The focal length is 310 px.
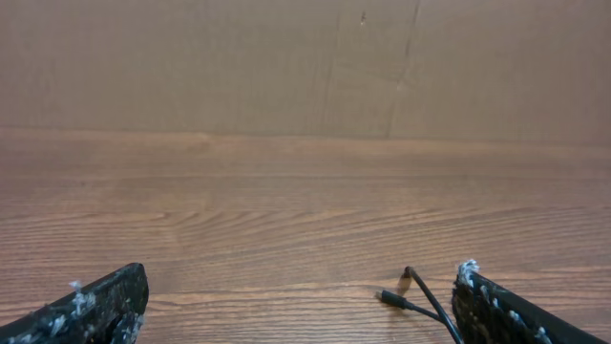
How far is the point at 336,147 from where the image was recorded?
1.958 ft

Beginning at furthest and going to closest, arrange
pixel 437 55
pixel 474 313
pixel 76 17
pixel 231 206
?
pixel 437 55 > pixel 76 17 > pixel 231 206 > pixel 474 313

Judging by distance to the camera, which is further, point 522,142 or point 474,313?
point 522,142

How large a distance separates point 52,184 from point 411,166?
548 millimetres

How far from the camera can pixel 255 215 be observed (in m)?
0.394

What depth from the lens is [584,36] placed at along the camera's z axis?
0.632 m

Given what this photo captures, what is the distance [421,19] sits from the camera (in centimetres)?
56.5

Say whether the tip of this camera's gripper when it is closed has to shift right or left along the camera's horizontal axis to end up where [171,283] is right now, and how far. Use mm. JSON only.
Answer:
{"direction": "left", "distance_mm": 127}

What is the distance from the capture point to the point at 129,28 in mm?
494

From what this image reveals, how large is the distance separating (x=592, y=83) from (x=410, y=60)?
0.448 metres

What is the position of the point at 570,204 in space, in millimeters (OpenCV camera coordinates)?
(426, 52, 496)

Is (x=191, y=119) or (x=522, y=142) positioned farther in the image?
(x=522, y=142)

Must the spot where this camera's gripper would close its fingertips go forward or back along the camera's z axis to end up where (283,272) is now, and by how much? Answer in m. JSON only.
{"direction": "forward", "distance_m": 0.223}

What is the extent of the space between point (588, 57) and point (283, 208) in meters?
0.738

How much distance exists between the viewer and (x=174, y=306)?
10.74 inches

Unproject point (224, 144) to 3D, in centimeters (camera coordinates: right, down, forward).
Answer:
(-14.8, -5.0, 56.1)

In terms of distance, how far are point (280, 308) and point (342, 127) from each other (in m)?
0.429

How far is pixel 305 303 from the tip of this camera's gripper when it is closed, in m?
0.213

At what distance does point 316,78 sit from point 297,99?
0.174 feet

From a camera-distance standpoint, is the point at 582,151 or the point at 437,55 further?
the point at 582,151

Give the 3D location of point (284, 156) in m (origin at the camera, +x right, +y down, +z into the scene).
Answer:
(-0.039, -0.028, 0.543)

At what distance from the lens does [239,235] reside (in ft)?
1.181

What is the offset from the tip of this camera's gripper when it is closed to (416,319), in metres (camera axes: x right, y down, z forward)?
(0.103, 0.102, 0.191)

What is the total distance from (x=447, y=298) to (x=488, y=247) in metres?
0.120

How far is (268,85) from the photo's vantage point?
0.575 meters

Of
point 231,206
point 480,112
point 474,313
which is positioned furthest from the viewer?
point 480,112

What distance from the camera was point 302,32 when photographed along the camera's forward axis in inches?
21.34
